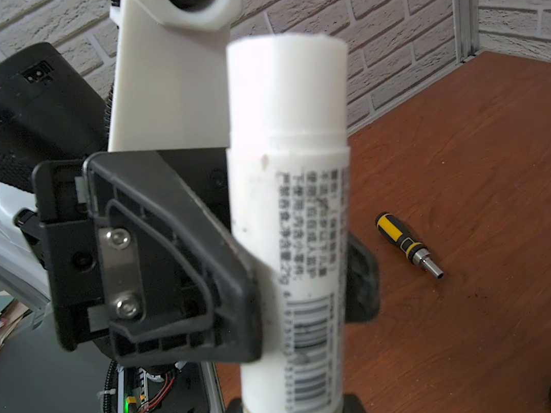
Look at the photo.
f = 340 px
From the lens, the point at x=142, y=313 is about 11 centimetres away.
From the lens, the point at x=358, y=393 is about 34 centimetres away.
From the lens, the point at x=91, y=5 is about 52 centimetres away.
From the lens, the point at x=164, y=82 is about 13 centimetres away.
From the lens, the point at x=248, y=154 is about 6 centimetres away.
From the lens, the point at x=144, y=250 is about 11 centimetres away.
